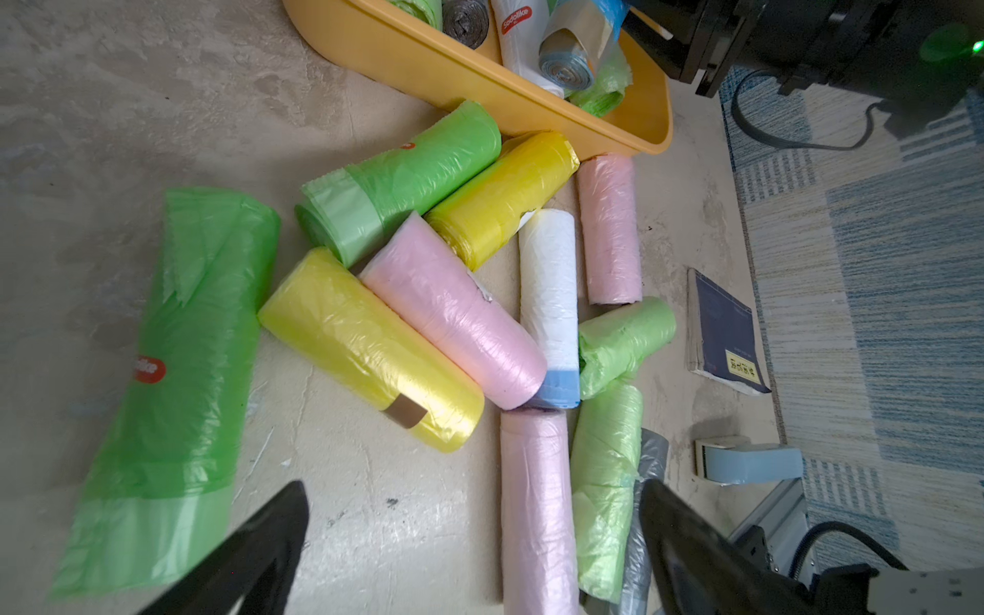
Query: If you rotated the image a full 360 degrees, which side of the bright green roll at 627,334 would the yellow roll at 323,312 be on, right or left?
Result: left
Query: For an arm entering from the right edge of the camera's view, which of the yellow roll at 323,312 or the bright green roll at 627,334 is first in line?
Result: the bright green roll
